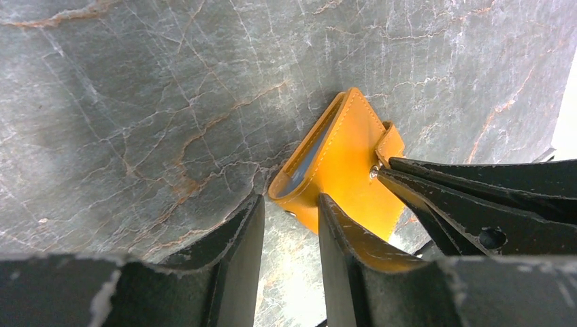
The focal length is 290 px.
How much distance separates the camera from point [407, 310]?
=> 1.6 in
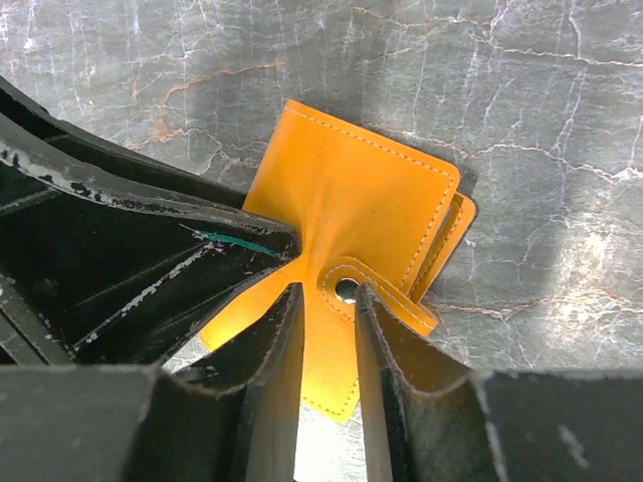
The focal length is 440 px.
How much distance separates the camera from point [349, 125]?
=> 5.9 in
